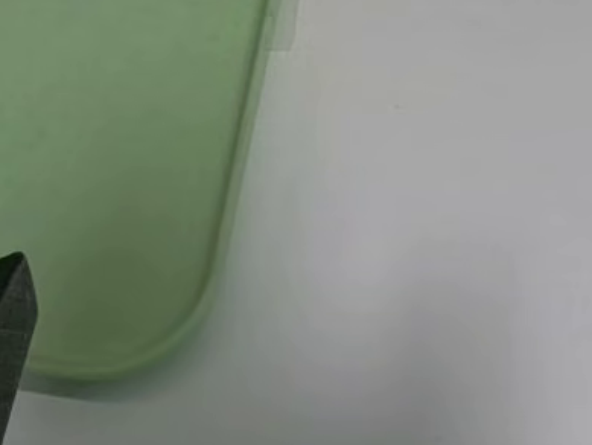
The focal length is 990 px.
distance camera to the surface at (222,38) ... 30 centimeters
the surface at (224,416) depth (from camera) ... 26 centimeters
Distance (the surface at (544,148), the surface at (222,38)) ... 10 centimeters
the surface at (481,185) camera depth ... 28 centimeters
